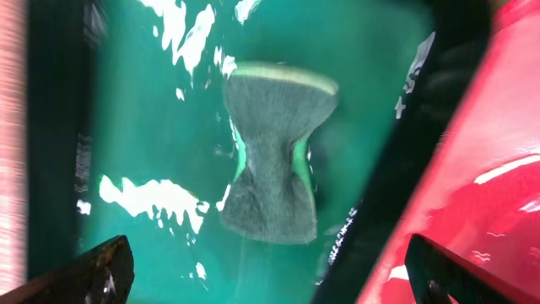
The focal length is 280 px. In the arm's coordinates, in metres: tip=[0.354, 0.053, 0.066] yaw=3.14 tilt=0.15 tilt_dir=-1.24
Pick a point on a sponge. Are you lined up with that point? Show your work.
Sponge: at (274, 160)
Where the gripper would land: (273, 192)
Gap right in the image ≈ 0.001 m
Gap up in the image ≈ 0.017 m
Image right, in the arm's axes = (cos(yaw), sin(yaw)) = (cos(3.14), sin(3.14)) = (-1.000, 0.002)
Image up, in the arm's axes = (-sin(yaw), cos(yaw)) = (-0.002, -1.000)
Move = gap right × image right + gap up × image up = 0.001 × (-1.000, 0.002) + 0.017 × (-0.002, -1.000) = (-0.001, -0.017) m
New position = tip + move = (0.354, 0.053) + (-0.001, -0.017) = (0.353, 0.036) m
Distance to move = √((-0.001)² + (-0.017)²) = 0.017 m
Lined up (within 0.02 m)? 0.017 < 0.02, so yes
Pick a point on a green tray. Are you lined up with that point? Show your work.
Green tray: at (152, 127)
Where the gripper would land: (273, 192)
Gap right in the image ≈ -0.073 m
Gap up in the image ≈ 0.026 m
Image right, in the arm's axes = (cos(yaw), sin(yaw)) = (cos(3.14), sin(3.14)) = (-1.000, 0.002)
Image up, in the arm's axes = (-sin(yaw), cos(yaw)) = (-0.002, -1.000)
Move = gap right × image right + gap up × image up = -0.073 × (-1.000, 0.002) + 0.026 × (-0.002, -1.000) = (0.073, -0.026) m
New position = tip + move = (0.354, 0.053) + (0.073, -0.026) = (0.427, 0.027) m
Distance to move = √(0.073² + (-0.026)²) = 0.077 m
Lined up (within 0.02 m)? 0.077 ≥ 0.02, so no
